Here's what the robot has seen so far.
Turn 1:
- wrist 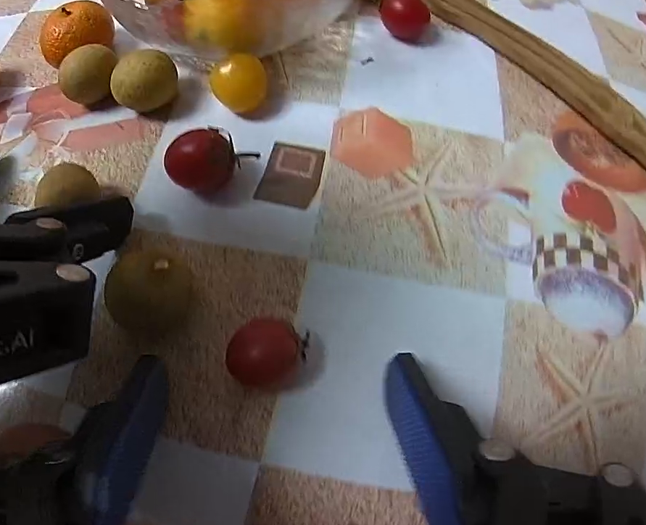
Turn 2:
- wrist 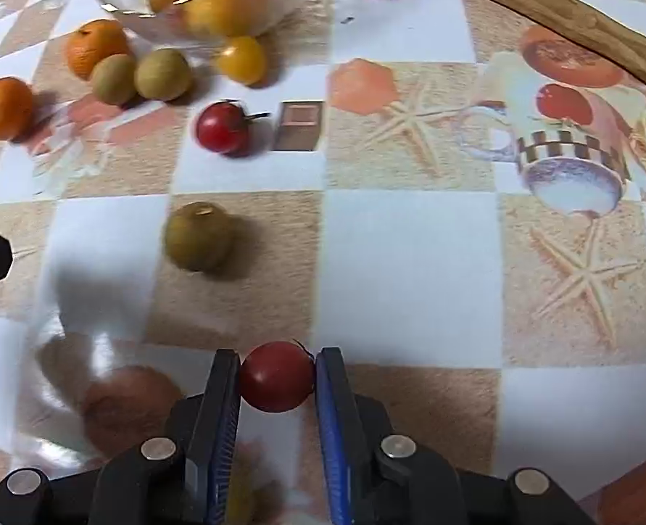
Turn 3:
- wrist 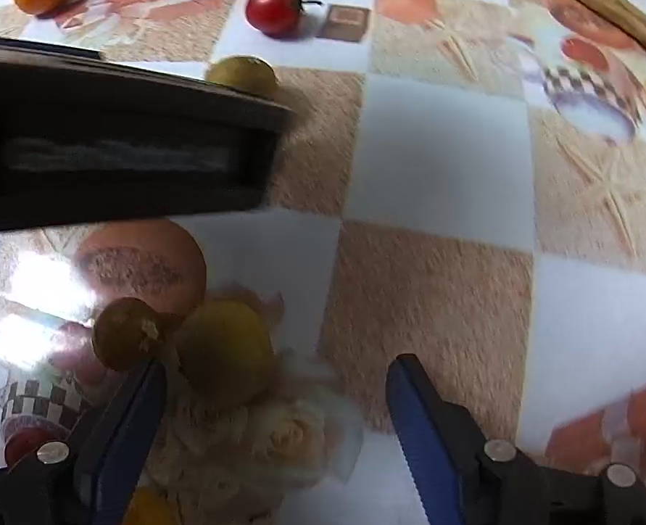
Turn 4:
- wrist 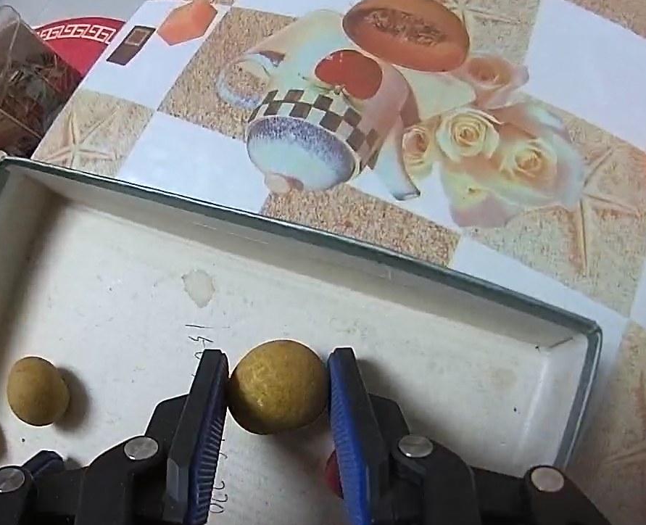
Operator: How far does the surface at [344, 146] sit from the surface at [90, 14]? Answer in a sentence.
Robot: The 3D distance between the surface at [90, 14] and the surface at [344, 146] comes to 131.2 cm.
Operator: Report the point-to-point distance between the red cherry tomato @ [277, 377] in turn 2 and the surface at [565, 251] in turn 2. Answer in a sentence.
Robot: distance from the red cherry tomato @ [277, 377] in turn 2 to the surface at [565, 251] in turn 2 is roughly 11.1 cm
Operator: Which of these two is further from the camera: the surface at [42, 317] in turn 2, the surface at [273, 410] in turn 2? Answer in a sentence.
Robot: Between the surface at [42, 317] in turn 2 and the surface at [273, 410] in turn 2, the one lying at greater depth is the surface at [42, 317] in turn 2.
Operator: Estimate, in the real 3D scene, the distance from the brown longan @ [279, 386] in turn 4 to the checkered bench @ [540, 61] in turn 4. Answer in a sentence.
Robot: The real-world distance between the brown longan @ [279, 386] in turn 4 and the checkered bench @ [540, 61] in turn 4 is approximately 15.4 cm.
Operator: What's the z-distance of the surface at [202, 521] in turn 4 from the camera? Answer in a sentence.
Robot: From the lens, the surface at [202, 521] in turn 4 is about 6.9 cm away.
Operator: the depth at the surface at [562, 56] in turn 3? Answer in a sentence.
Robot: The surface at [562, 56] in turn 3 sits 16.8 cm from the camera.
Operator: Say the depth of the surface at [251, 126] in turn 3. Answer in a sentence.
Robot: Seen from the camera, the surface at [251, 126] in turn 3 lies at a depth of 7.3 cm.
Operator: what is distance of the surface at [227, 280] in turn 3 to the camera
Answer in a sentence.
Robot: The surface at [227, 280] in turn 3 sits 13.9 cm from the camera.
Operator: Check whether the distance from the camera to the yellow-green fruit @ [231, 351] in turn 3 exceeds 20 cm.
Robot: no
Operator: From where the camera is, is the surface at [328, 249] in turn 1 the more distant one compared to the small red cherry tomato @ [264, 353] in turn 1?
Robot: yes
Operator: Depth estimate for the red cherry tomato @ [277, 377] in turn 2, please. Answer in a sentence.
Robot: The photo places the red cherry tomato @ [277, 377] in turn 2 at a depth of 11.6 cm.
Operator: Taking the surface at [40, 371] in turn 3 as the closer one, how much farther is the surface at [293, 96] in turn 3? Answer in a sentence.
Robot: From the camera, the surface at [293, 96] in turn 3 is more distant than the surface at [40, 371] in turn 3 by 3.3 cm.
